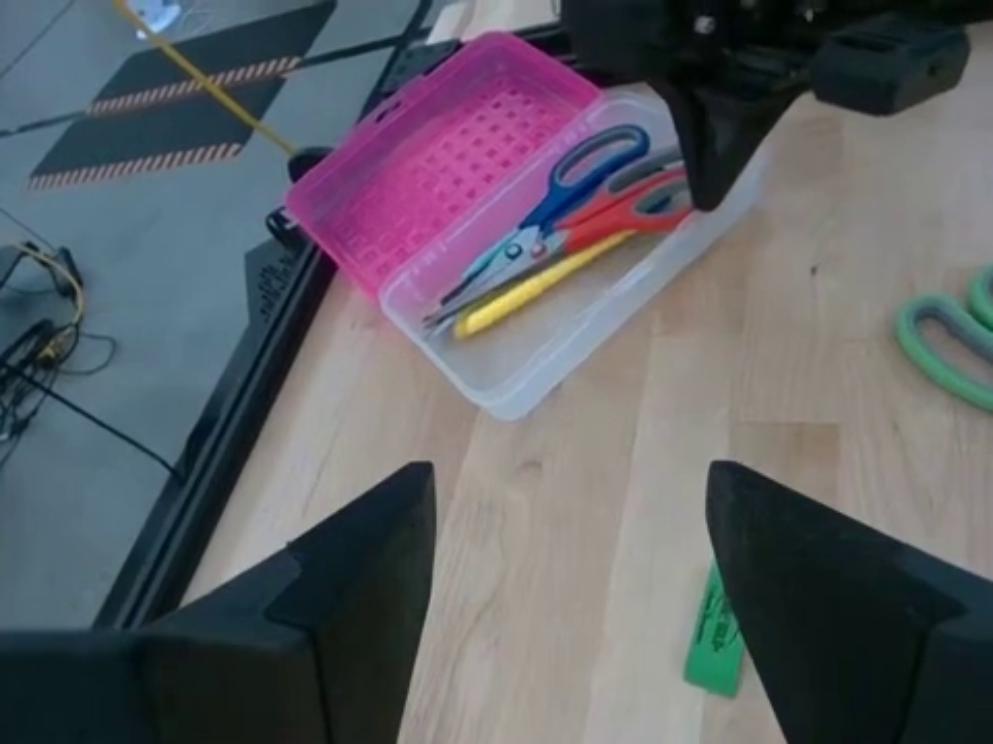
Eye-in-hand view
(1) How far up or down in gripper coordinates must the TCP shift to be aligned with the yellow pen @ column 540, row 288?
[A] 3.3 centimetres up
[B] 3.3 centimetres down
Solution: [B] 3.3 centimetres down
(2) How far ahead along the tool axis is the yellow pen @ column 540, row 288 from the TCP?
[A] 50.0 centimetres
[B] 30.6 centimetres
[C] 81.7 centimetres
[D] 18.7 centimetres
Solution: [B] 30.6 centimetres
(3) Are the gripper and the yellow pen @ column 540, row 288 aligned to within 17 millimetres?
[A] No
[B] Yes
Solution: [A] No
